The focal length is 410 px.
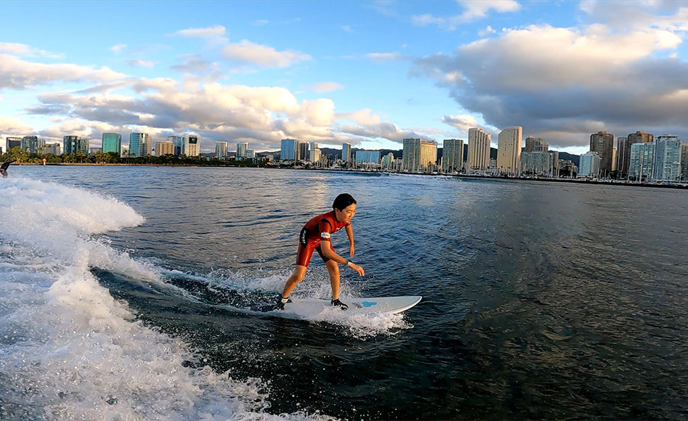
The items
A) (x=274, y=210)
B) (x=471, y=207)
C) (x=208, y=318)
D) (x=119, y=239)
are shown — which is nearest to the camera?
(x=208, y=318)

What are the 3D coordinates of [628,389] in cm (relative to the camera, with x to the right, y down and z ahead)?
(365, 230, 531)

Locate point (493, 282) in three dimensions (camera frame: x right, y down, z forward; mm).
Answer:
(3790, 1822, 10516)

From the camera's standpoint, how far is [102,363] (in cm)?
458

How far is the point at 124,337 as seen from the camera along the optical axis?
5480 mm

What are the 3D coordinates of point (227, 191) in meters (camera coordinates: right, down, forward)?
(-12.47, -2.06, 44.41)

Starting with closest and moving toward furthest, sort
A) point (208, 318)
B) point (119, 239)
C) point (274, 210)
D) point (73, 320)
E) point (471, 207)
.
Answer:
1. point (73, 320)
2. point (208, 318)
3. point (119, 239)
4. point (274, 210)
5. point (471, 207)

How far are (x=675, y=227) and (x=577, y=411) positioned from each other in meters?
27.7

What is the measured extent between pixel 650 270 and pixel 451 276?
669cm

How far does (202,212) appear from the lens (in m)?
23.6

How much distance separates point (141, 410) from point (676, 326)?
8.97 m

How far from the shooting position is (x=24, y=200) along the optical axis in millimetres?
17016

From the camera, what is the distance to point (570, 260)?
45.2ft

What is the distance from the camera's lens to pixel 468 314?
7.88 meters

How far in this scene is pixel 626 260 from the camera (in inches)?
559

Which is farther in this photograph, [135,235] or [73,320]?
[135,235]

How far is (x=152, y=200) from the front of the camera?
30297mm

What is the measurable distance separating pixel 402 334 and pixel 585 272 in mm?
8094

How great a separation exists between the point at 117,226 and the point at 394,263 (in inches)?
448

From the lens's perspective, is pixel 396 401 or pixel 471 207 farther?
pixel 471 207

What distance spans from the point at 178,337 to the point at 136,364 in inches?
47.1

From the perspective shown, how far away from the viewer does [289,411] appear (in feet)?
14.3
